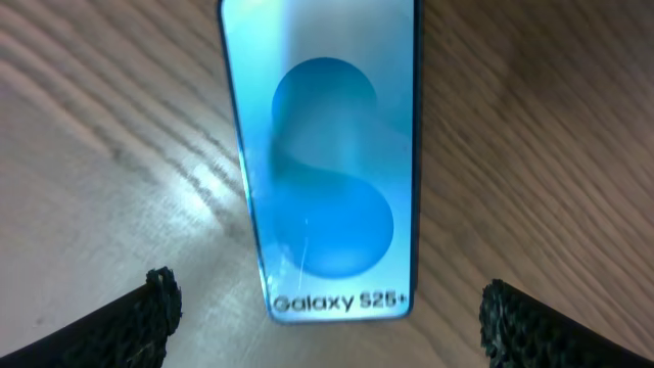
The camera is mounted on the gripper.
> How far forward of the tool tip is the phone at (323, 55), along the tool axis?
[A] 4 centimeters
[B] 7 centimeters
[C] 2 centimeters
B
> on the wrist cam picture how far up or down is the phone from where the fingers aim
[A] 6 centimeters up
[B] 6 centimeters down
A
